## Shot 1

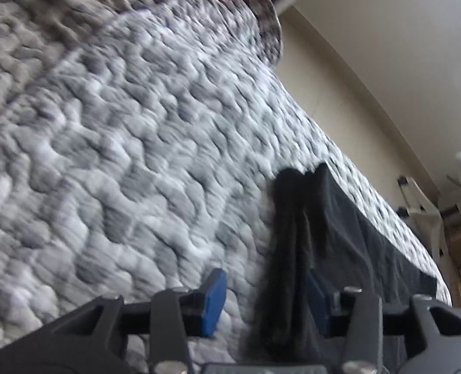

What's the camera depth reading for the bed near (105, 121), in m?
Looks like 0.19 m.

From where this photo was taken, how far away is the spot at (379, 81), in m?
Approximately 1.96 m.

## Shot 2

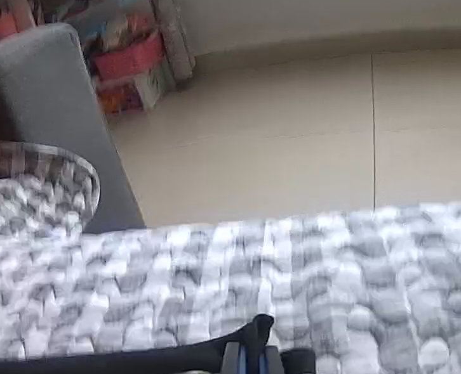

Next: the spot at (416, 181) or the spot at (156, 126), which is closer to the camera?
That would be the spot at (416, 181).

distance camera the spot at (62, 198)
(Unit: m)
Close to 0.57 m.

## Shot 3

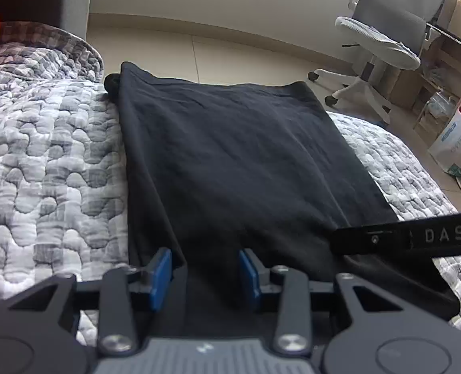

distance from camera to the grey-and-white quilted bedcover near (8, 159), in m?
Looks like 0.18 m.

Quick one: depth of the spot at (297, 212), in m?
Around 0.22 m.

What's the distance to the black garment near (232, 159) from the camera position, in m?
I'd estimate 0.24 m.

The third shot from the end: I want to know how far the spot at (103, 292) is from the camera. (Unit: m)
Around 0.14 m.

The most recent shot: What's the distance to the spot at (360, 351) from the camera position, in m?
Estimated at 0.06 m.

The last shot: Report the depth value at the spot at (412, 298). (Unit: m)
Roughly 0.18 m from the viewpoint.

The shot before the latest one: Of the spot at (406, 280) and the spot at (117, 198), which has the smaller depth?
I'd say the spot at (406, 280).

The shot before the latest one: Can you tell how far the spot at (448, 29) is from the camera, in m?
It's roughly 1.79 m from the lens.

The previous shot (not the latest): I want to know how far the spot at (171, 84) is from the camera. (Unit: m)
Estimated at 2.11 m.

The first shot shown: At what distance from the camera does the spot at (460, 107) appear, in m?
1.80 m or so.

